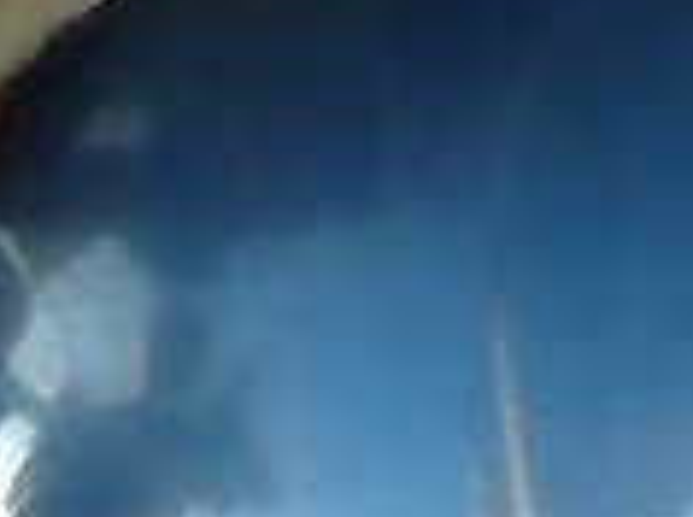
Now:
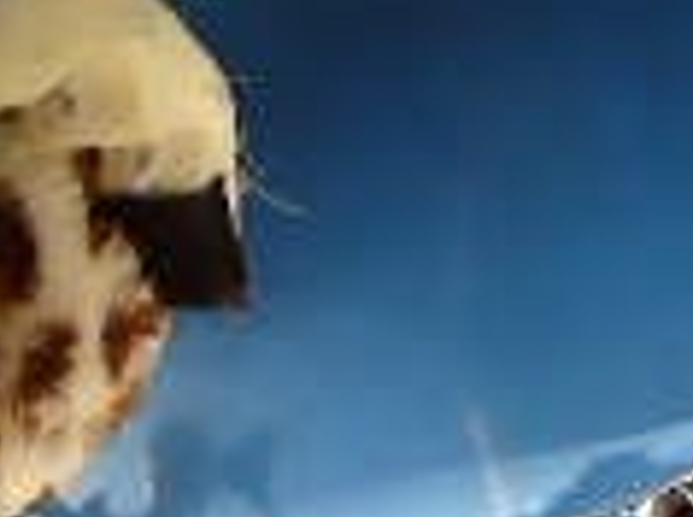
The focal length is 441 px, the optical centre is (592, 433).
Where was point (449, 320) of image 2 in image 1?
[241, 370]
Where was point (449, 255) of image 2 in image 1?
[214, 241]
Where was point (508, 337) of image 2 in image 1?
[364, 406]
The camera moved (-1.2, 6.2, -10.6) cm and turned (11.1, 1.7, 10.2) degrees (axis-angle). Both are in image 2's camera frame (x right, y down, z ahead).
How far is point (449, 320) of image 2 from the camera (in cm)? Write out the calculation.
In image 1: (241, 370)
Lens distortion: too large to triangulate
Depth ~ 17.7 cm
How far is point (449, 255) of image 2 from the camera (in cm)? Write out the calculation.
In image 1: (214, 241)
Lens distortion: too large to triangulate
Depth ~ 16.4 cm
